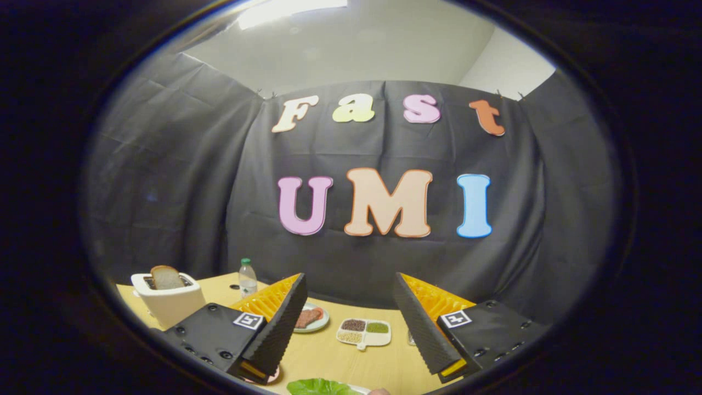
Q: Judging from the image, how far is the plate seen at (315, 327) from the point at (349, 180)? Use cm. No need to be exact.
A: That's roughly 67 centimetres.
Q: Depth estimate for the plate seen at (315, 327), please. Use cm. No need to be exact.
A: I'd say 41 centimetres.
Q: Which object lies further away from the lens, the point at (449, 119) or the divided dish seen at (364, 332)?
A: I'd go with the point at (449, 119).
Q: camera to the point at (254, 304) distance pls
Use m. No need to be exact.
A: Close to 0.08 metres.
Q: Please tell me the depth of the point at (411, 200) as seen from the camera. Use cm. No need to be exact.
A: The point at (411, 200) sits about 70 centimetres away.
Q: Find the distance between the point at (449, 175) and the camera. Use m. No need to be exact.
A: The depth is 0.70 metres.
